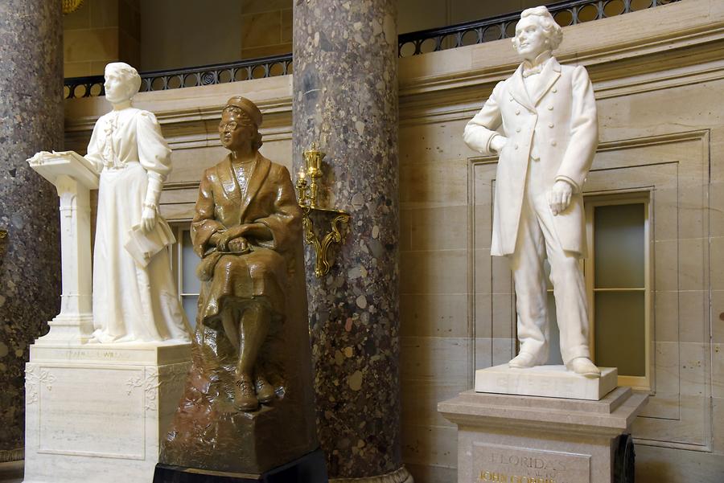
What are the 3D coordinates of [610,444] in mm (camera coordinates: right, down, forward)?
(1213, 995, 3629)

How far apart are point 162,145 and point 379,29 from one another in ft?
6.07

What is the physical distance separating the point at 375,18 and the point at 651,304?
9.68 ft

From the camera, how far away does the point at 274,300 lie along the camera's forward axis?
4.20 meters

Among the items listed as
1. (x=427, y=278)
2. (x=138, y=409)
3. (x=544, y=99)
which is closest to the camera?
(x=544, y=99)

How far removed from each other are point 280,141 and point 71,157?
2139 mm

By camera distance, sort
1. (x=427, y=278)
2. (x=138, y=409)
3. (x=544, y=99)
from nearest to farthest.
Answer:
(x=544, y=99)
(x=138, y=409)
(x=427, y=278)

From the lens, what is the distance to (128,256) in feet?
17.2

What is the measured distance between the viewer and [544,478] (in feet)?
12.3

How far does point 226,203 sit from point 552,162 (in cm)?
191

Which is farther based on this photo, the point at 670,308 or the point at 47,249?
the point at 47,249

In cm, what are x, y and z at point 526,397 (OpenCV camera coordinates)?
(85, 81, 386)

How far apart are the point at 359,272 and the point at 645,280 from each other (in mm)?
2165

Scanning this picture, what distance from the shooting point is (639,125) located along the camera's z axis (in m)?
5.47

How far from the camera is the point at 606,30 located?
5547 millimetres

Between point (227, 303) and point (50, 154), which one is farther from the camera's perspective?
point (50, 154)

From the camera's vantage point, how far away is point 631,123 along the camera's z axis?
18.1ft

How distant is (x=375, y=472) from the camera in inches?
212

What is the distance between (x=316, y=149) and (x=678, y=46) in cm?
267

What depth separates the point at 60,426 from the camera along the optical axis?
5.04 m

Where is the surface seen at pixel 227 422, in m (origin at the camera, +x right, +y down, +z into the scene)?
(-0.75, 1.01, 4.13)

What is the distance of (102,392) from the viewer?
4973 millimetres

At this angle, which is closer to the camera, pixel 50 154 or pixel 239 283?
pixel 239 283
